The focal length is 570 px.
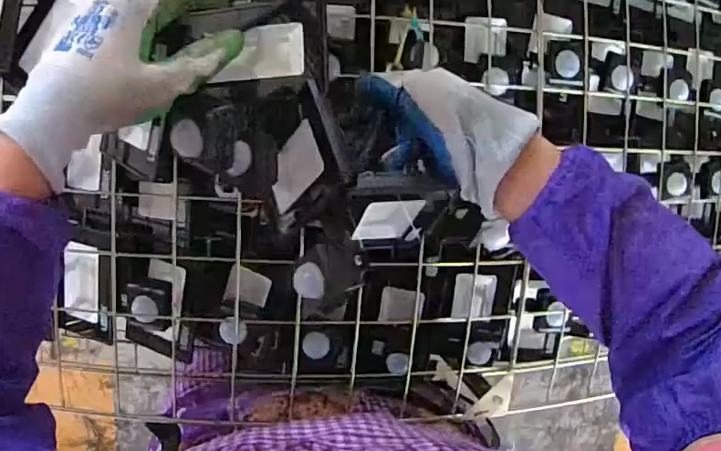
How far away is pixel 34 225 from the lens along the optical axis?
26.2 cm

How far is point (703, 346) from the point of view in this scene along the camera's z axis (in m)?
0.293

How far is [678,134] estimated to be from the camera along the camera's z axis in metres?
0.618

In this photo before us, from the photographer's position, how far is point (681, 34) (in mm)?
578

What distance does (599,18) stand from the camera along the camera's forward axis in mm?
542

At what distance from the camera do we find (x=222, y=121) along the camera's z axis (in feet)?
1.036

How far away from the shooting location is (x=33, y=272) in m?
0.275

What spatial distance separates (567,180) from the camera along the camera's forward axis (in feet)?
1.065

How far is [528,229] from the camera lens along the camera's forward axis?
1.113 feet
